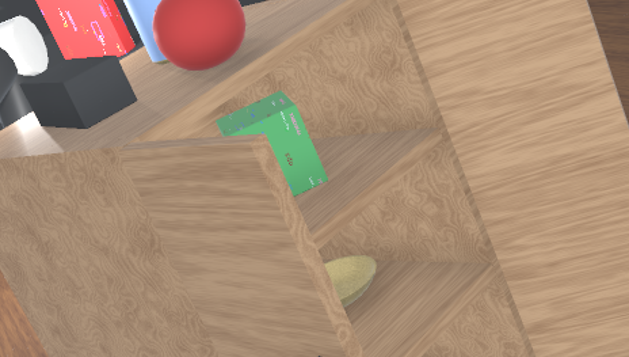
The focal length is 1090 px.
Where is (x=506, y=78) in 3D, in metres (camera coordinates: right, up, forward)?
(0.179, 0.094, 1.013)

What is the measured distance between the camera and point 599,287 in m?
1.083

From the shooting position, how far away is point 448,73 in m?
1.024

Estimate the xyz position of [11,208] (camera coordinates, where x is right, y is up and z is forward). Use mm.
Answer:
(-272, -27, 971)

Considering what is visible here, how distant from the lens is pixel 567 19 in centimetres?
97.8

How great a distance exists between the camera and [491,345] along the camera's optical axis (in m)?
1.155

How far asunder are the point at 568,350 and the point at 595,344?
2.8cm

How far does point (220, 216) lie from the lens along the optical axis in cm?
73.9

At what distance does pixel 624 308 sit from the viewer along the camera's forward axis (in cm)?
108.7

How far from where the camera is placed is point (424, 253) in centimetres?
114.8

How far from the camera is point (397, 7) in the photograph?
1007mm

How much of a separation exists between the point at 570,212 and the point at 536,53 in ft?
0.540
